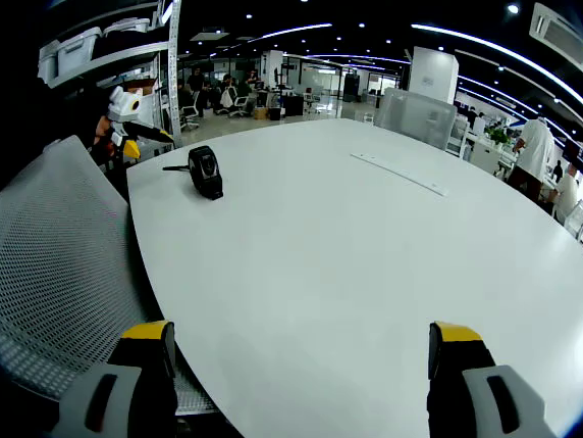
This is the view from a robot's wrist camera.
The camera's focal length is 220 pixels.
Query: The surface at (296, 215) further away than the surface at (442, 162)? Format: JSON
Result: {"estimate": false}
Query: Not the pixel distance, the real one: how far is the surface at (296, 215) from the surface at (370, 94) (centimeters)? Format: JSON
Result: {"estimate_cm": 634.7}
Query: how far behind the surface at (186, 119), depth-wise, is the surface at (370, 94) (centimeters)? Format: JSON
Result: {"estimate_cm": 110.6}
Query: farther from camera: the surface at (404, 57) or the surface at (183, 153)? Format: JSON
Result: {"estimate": "surface at (404, 57)"}
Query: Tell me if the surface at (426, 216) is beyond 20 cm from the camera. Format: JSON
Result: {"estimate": true}
